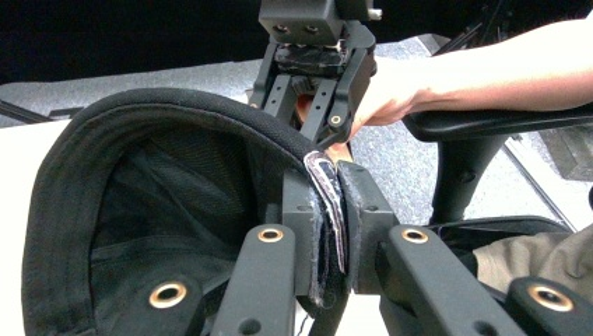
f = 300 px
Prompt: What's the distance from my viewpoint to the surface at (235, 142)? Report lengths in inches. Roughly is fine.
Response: around 5 in

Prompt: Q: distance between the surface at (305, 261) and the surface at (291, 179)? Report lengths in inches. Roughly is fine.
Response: around 1 in

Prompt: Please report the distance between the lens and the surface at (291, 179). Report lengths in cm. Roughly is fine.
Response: around 9 cm

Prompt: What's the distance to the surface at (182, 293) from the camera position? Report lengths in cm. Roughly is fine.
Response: around 6 cm

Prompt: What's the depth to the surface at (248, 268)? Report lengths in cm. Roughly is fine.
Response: around 6 cm

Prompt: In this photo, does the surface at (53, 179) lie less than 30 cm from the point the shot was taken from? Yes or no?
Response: yes

